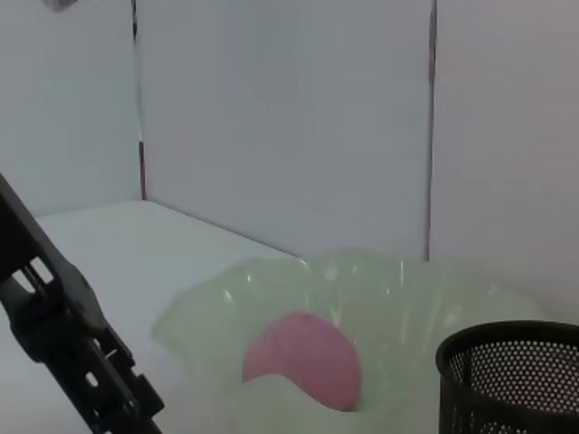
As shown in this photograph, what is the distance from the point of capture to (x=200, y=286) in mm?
610

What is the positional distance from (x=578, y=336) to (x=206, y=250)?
474mm

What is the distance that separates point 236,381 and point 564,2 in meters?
0.29

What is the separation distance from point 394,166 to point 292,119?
114 millimetres

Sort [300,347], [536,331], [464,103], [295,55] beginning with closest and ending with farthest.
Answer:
1. [536,331]
2. [300,347]
3. [464,103]
4. [295,55]

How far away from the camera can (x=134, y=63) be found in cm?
92.9

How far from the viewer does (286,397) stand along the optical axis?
0.46 meters

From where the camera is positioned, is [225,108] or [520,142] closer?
[520,142]

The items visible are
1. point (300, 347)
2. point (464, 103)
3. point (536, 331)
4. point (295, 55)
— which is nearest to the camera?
point (536, 331)

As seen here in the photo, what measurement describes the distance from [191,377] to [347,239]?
0.21 meters

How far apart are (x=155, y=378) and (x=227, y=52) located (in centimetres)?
33.6

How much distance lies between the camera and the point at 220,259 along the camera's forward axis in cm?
79.5

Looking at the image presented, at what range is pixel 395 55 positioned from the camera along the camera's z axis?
65.5 cm

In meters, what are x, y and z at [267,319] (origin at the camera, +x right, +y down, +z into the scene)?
(-0.014, 0.065, 0.606)

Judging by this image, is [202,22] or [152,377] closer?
[152,377]

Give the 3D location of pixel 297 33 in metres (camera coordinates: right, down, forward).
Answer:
(0.006, -0.143, 0.730)

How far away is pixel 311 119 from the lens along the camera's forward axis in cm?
74.0

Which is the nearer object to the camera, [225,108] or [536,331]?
[536,331]

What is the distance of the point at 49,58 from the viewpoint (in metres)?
0.88

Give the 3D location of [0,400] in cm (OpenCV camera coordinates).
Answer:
(-16.7, 10.6, 54.7)

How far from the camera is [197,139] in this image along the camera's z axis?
2.873 feet

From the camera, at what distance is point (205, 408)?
21.13 inches

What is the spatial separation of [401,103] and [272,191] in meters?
0.18
